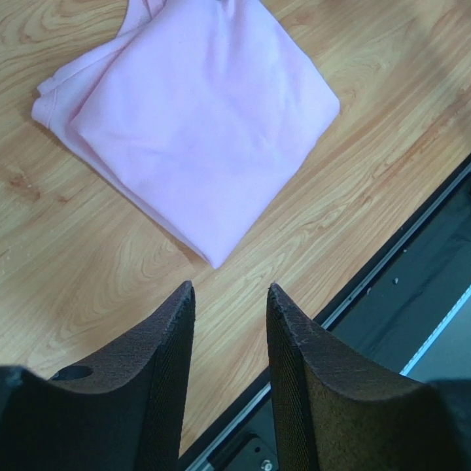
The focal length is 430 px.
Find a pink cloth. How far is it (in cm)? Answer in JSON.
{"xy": [191, 106], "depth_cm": 38.4}
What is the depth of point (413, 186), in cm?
51.9
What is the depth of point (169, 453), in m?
0.086
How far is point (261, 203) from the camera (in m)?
0.422
